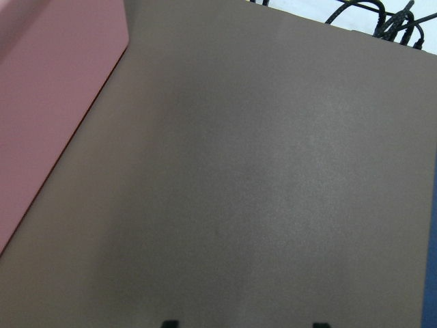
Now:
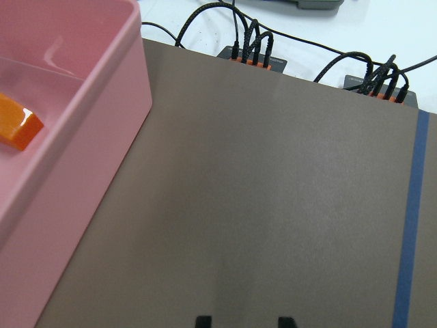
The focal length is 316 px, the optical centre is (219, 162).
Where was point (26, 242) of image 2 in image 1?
out of view
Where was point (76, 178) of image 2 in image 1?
[21, 114]
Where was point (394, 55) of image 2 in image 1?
[412, 2]
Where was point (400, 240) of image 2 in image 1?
[429, 205]
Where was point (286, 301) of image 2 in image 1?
[295, 277]
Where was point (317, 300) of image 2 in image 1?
[332, 276]
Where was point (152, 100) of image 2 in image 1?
[129, 36]
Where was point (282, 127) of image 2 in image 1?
[288, 72]
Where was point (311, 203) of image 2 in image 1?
[324, 162]
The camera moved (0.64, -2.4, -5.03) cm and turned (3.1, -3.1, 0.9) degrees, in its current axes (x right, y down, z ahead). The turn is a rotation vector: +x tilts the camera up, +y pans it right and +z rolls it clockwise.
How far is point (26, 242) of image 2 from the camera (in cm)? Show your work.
Same point in image 1: out of view, so can't triangulate
Estimated depth ~ 17.8 cm
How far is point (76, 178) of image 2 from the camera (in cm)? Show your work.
Same point in image 1: (21, 114)
Lens distortion: small
With the camera's turn undone = (21, 114) rotated by (-3.1, 3.1, -0.9) degrees = (45, 135)
Parallax in y = 135 - 178 = -43 px
Pixels from centre = 135 - 162 = -27 px
Depth = (focal length * move down - pixels from centre * move ahead) / parallax = (316 * (-2.4) - (-27) * (-5.03)) / (-43) = (-758.4 - 135.81) / (-43) = -894.21 / (-43) = 20.8 cm
